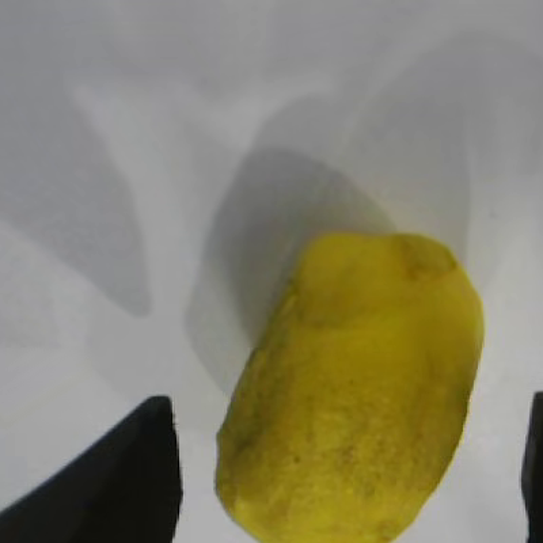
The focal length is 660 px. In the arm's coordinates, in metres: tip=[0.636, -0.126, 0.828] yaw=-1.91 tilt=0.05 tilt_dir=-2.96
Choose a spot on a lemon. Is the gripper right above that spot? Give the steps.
Lemon: at (352, 397)
Spot straight below the gripper: (349, 440)
Offset right in the image ≈ 0.001 m
Offset up in the image ≈ 0.010 m
Image right, in the arm's axes = (cos(yaw), sin(yaw)) = (cos(-1.91), sin(-1.91)) = (-0.333, -0.943)
Image up, in the arm's axes = (-sin(yaw), cos(yaw)) = (0.943, -0.333)
Move = offset right × image right + offset up × image up = 0.001 × (-0.333, -0.943) + 0.010 × (0.943, -0.333) = (0.009, -0.004) m
Target = tip + move = (0.636, -0.126) + (0.009, -0.004) = (0.645, -0.130) m
Distance to move = √(0.009² + (-0.004)²) = 0.010 m
Lined up (within 0.02 m)? 0.010 < 0.02, so yes
